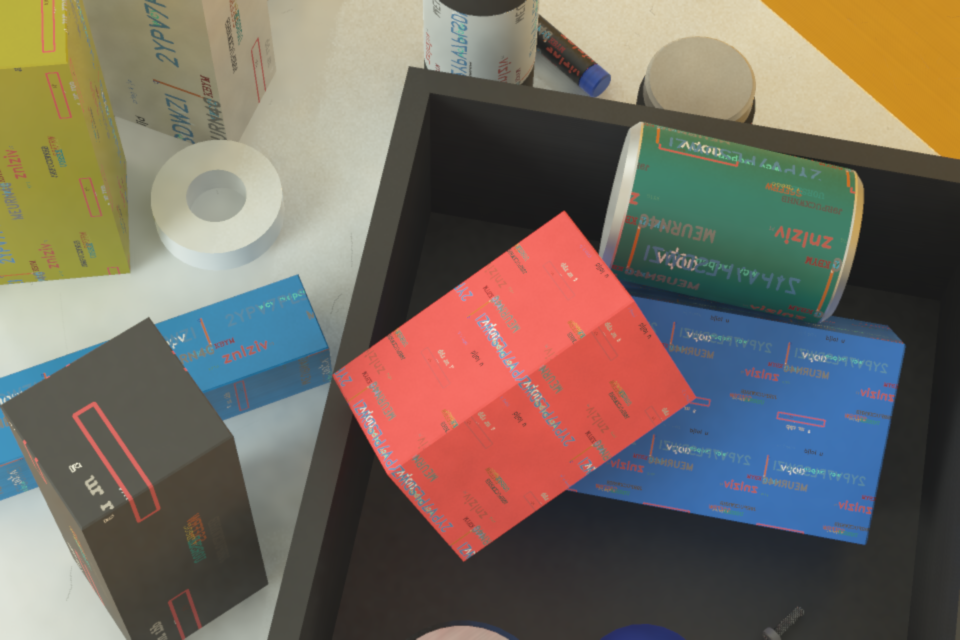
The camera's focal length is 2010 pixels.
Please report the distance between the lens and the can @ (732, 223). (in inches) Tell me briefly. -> The can @ (732, 223) appears at a camera distance of 35.7 inches.
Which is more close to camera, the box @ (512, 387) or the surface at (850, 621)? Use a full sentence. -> Between the surface at (850, 621) and the box @ (512, 387), the nearer to the camera turns out to be the box @ (512, 387).
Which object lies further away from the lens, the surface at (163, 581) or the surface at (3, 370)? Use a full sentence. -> Out of the surface at (163, 581) and the surface at (3, 370), the one further from the camera is the surface at (3, 370).
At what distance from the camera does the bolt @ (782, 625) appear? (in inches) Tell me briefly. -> The bolt @ (782, 625) appears at a camera distance of 38.3 inches.
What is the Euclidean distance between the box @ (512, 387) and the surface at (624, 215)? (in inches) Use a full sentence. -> The vector from the box @ (512, 387) to the surface at (624, 215) has a length of 4.6 inches.
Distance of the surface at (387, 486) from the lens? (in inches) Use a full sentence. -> From the viewpoint of this photo, the surface at (387, 486) is 39.7 inches away.
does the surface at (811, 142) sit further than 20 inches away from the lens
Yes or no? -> yes
